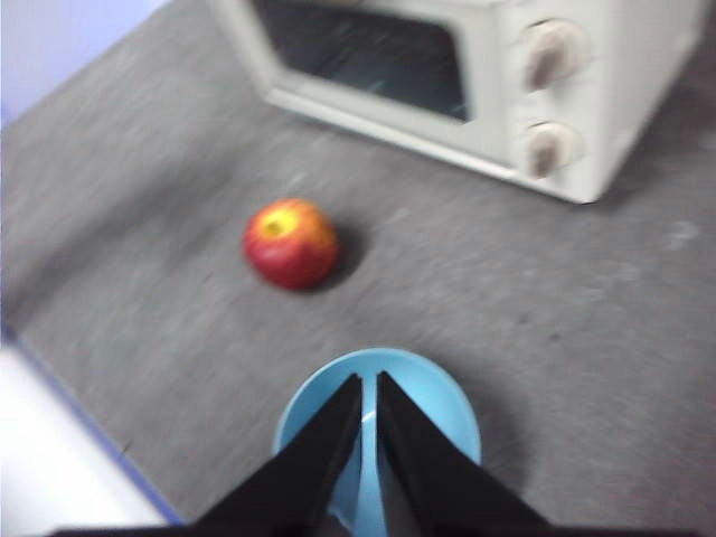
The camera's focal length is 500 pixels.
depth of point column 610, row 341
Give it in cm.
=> I'd say 34.6 cm.
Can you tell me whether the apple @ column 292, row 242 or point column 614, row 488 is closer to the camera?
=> Point column 614, row 488, by the look of it.
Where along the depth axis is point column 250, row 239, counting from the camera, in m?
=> I'd say 0.401 m.
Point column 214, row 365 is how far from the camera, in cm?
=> About 41.2 cm.
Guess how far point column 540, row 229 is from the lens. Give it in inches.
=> Around 16.1 in.
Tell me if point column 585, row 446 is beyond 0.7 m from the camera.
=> no
